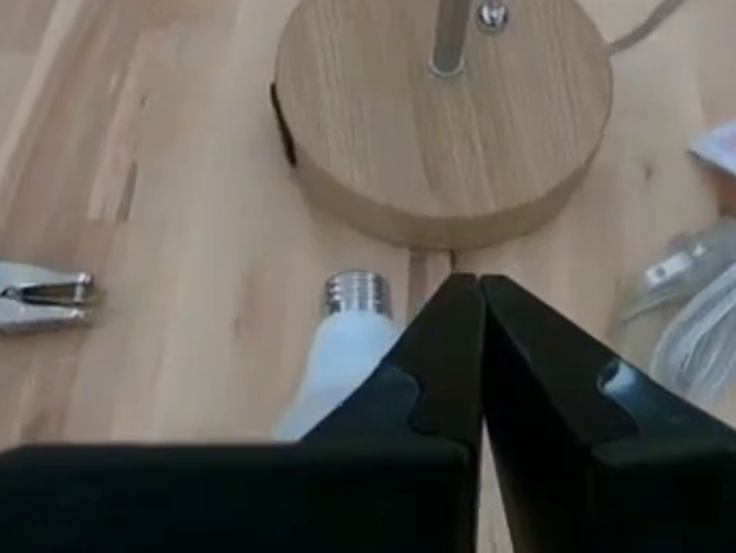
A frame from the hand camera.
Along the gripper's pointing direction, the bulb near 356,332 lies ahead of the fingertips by 0.101 m.
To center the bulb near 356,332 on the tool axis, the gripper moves 0.030 m left and 0.073 m down.
